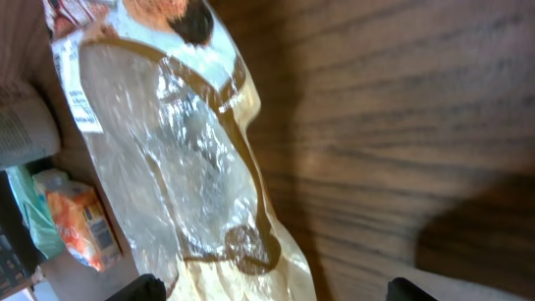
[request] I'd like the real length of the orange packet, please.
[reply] 0.084 m
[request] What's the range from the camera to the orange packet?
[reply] 0.260 m
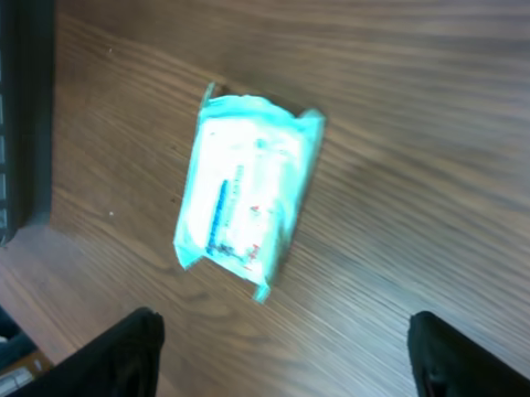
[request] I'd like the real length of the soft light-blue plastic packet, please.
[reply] 0.106 m
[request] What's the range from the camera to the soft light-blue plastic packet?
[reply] 0.204 m
